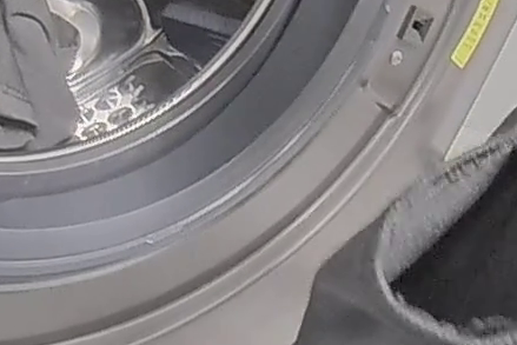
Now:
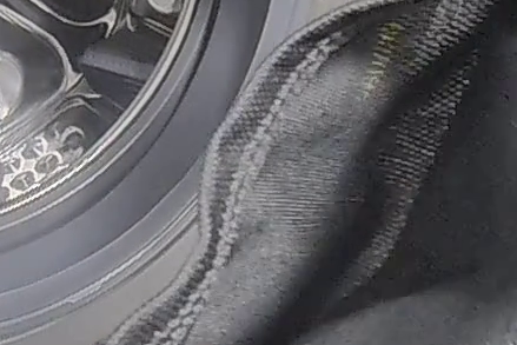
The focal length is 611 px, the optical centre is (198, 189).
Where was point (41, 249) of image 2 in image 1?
[116, 188]
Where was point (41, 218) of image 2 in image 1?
[119, 158]
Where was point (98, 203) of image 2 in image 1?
[175, 149]
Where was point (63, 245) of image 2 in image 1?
[144, 186]
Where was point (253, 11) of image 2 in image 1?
out of view
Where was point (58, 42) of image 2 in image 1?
out of view
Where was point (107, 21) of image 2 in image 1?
out of view
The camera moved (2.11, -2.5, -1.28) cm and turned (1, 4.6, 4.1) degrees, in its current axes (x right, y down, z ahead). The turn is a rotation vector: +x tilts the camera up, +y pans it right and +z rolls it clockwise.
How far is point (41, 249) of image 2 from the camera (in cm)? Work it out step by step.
In image 1: (116, 188)
Lens distortion: small
With the camera's turn undone = (116, 188) rotated by (-1, -4.6, -4.1) degrees = (66, 206)
Parallax in y = 206 - 249 = -43 px
Pixels from centre = 206 - 189 = 17 px
Depth = (focal length * move down - pixels from centre * move ahead) / parallax = (611 * (-2.5) - 17 * (-1.28)) / (-43) = (-1527.5 - (-21.76)) / (-43) = -1505.74 / (-43) = 35.0 cm
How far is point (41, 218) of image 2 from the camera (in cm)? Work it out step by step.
In image 1: (119, 158)
Lens distortion: small
With the camera's turn undone = (119, 158) rotated by (-1, -4.6, -4.1) degrees = (67, 176)
Parallax in y = 176 - 218 = -42 px
Pixels from centre = 176 - 189 = -13 px
Depth = (focal length * move down - pixels from centre * move ahead) / parallax = (611 * (-2.5) - (-13) * (-1.28)) / (-42) = (-1527.5 - 16.64) / (-42) = -1544.14 / (-42) = 36.8 cm
